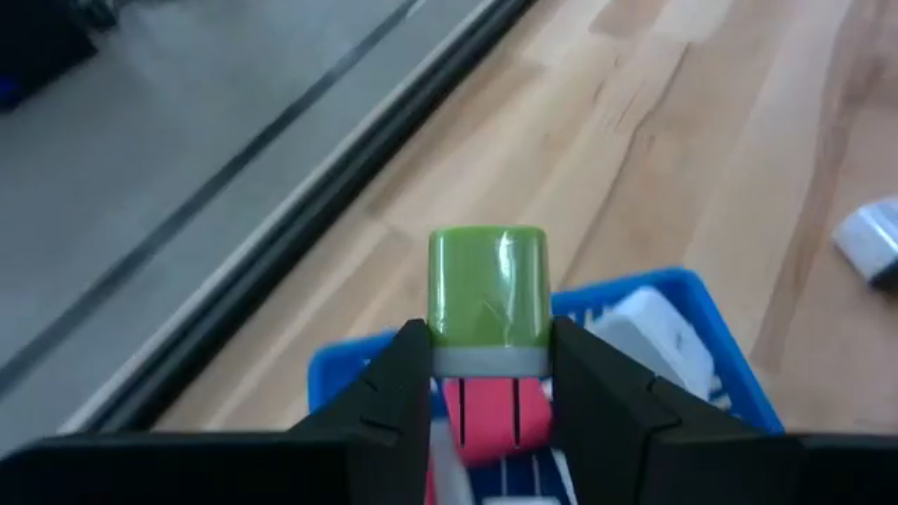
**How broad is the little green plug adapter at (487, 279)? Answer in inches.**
Roughly 1.0 in

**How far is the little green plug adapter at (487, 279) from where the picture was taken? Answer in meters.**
Roughly 0.095 m

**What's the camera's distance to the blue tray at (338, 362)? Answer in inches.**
Roughly 6.5 in

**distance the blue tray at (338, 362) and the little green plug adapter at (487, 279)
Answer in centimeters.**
Roughly 9.2 cm

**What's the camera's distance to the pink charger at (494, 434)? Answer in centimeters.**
Roughly 16.2 cm

